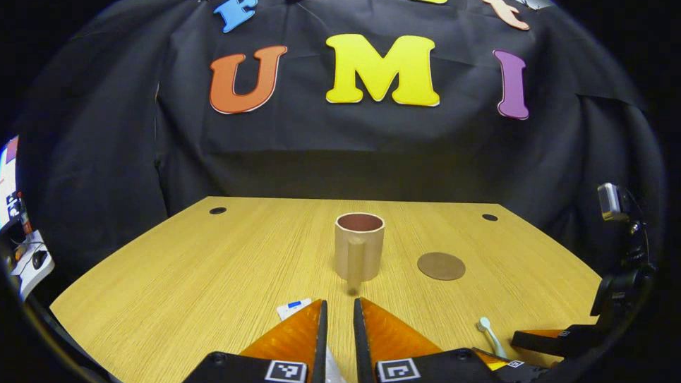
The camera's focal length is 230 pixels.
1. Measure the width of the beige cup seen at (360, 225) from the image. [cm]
6.3 centimetres.
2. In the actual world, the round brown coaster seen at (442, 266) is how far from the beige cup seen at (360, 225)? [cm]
16.1 centimetres.
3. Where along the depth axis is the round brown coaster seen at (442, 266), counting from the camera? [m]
0.339 metres.
